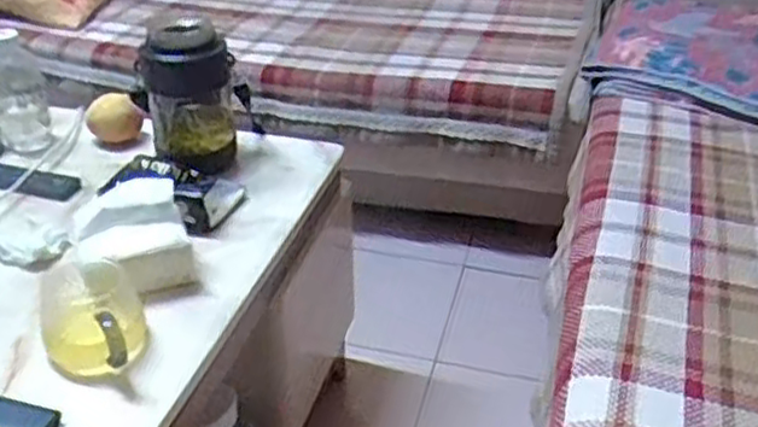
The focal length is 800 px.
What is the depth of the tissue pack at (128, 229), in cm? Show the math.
Endpoints: (75, 244), (192, 243)
True size ≈ 12.9 cm
Apparent size = √((192 − 75)² + (244 − 243)²) = 117 px
Depth = focal length × true size / apparent size = 800 × 12.9 / 117 = 88.2 cm
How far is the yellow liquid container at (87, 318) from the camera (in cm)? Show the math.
Endpoints: (93, 260), (93, 377)
True size ≈ 11.7 cm
Apparent size = 377 − 260 = 117 px
Depth = focal length × true size / apparent size = 800 × 11.7 / 117 = 80.0 cm
